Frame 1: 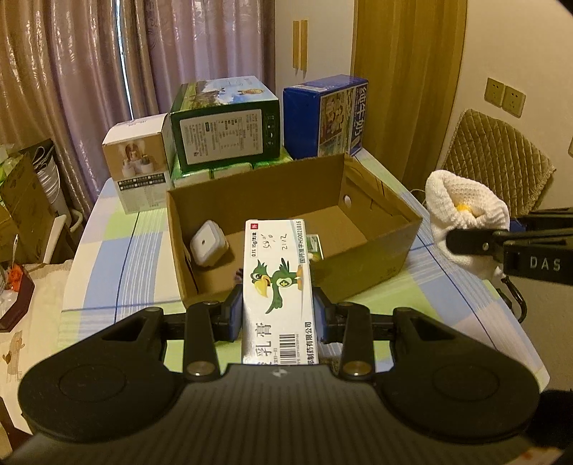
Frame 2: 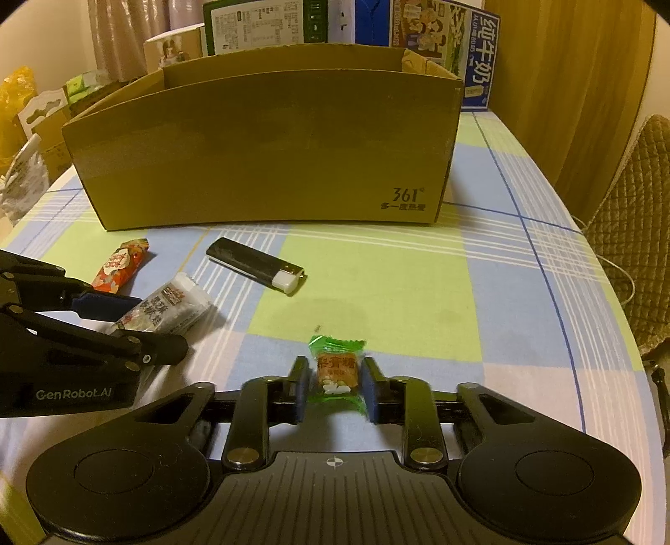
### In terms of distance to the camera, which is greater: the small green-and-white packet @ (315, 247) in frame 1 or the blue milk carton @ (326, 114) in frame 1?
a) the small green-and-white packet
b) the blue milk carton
b

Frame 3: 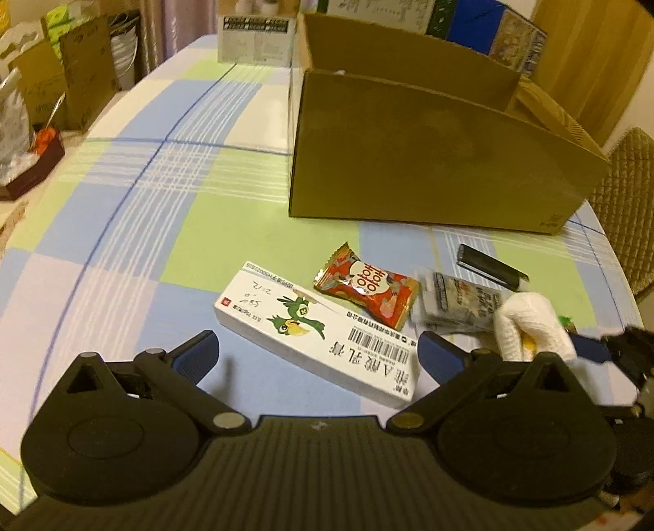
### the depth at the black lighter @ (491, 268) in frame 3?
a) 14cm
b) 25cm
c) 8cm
b

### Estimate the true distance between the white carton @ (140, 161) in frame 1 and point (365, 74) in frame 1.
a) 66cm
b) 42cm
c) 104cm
a

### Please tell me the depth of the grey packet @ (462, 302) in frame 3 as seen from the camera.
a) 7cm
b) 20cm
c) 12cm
b

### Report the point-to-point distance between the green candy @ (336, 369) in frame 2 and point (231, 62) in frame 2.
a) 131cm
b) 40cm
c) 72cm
b

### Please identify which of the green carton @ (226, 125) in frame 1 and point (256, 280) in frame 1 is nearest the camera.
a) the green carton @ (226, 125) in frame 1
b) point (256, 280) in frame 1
b

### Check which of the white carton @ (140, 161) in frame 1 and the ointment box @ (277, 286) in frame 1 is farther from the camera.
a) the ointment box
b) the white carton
b

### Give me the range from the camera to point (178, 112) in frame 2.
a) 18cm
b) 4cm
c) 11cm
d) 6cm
a

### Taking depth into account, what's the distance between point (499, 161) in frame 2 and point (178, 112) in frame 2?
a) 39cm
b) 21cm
a

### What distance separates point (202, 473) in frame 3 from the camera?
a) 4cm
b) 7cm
a

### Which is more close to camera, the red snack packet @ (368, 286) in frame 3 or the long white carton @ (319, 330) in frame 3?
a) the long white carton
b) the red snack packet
a

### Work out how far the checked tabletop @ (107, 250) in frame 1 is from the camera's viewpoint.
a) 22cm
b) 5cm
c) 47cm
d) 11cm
c

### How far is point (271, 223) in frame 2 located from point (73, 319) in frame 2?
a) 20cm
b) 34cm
a

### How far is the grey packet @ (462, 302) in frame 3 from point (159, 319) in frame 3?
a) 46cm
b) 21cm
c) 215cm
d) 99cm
b

